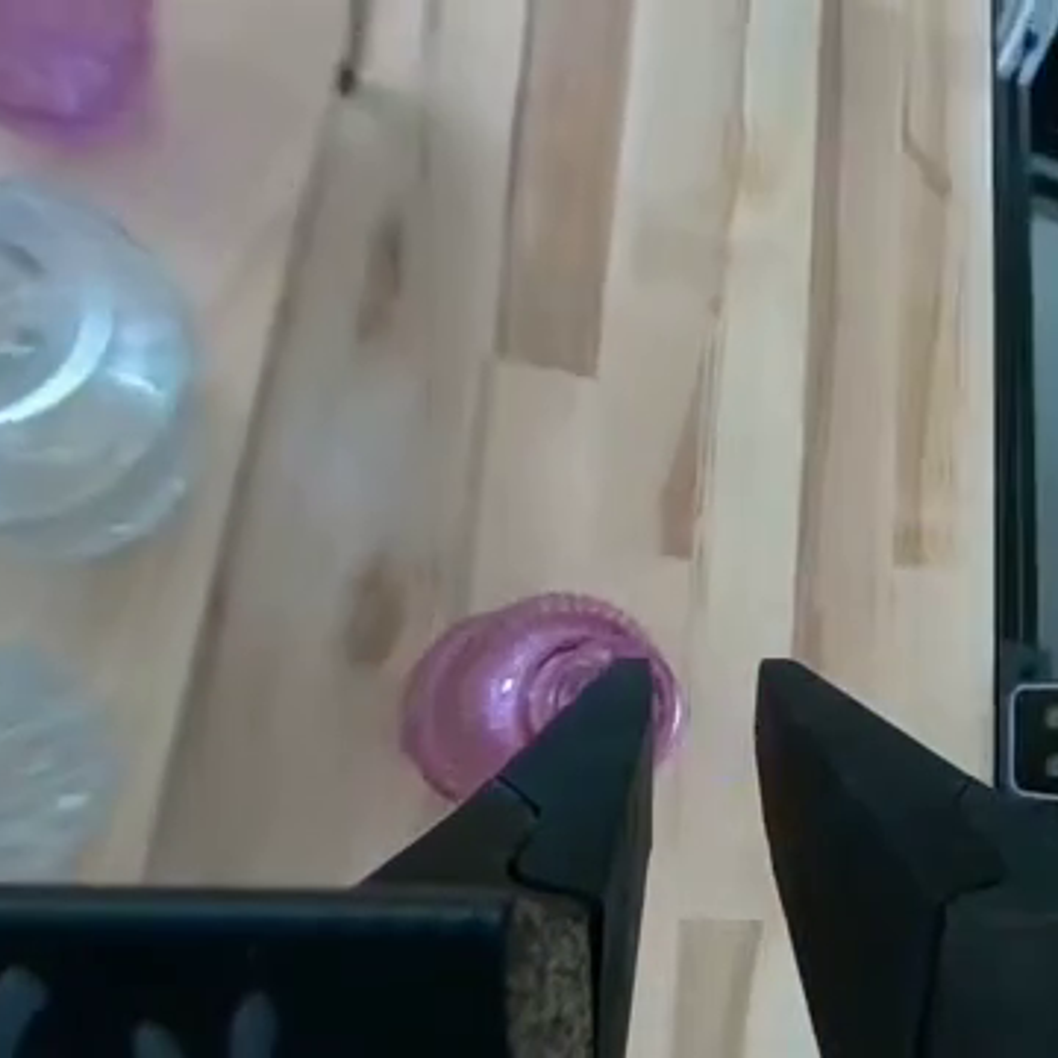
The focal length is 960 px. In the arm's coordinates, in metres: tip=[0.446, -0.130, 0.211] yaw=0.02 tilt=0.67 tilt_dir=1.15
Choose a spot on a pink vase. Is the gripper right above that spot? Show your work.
Pink vase: pixel (39, 60)
Where the gripper would land: (447, 753)
Gap right in the image ~ -0.119 m
Gap up in the image ~ 0.160 m
Image right, in the arm's axes = (cos(yaw), sin(yaw)) = (cos(0.02), sin(0.02)) = (1.000, 0.020)
Image up, in the arm's axes = (-sin(yaw), cos(yaw)) = (-0.020, 1.000)
Move = gap right * image right + gap up * image up = -0.119 * (1.000, 0.020) + 0.160 * (-0.020, 1.000) = (-0.122, 0.158) m
New position = tip + move = (0.446, -0.130) + (-0.122, 0.158) = (0.324, 0.028) m
Length of the move = sqrt((-0.122)**2 + 0.158**2) = 0.200 m
Lined up (within 0.02 m)? 0.200 >= 0.02, so no
